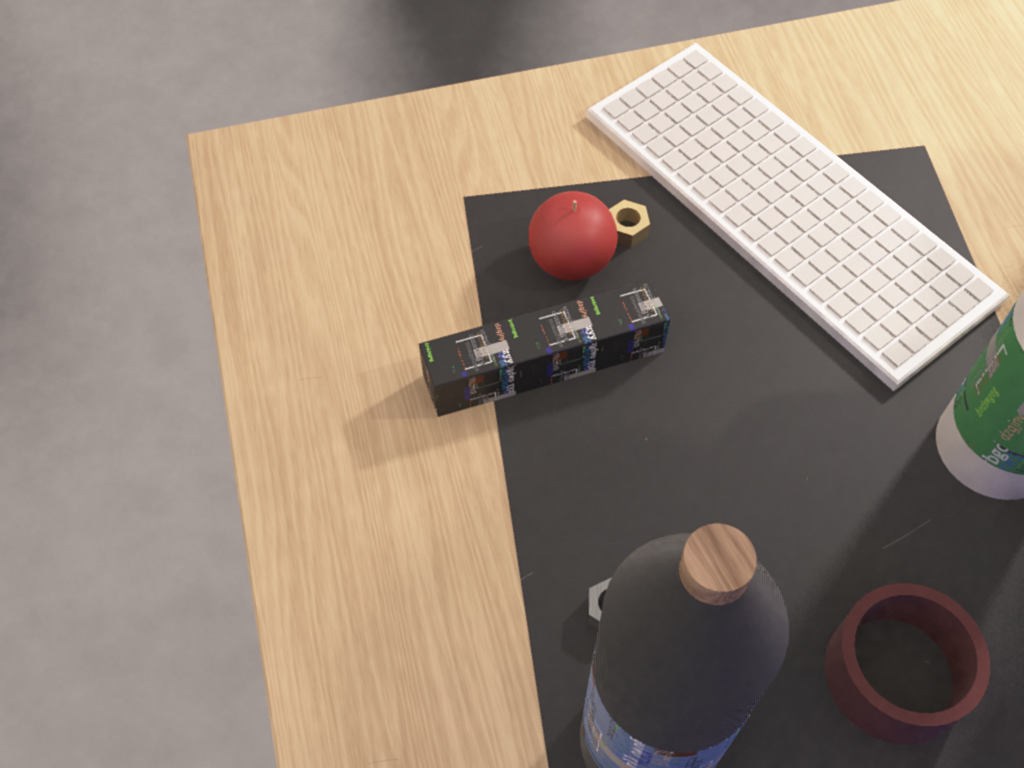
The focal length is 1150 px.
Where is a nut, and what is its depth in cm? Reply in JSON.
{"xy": [633, 216], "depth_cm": 95.0}
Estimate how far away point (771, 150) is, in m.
0.972
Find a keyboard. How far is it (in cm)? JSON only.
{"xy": [799, 214], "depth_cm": 93.7}
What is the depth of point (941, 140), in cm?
100.0
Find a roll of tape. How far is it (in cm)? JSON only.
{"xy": [941, 630], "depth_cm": 75.7}
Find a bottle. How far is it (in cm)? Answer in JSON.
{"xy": [682, 652], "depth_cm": 50.3}
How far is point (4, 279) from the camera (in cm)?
175.1
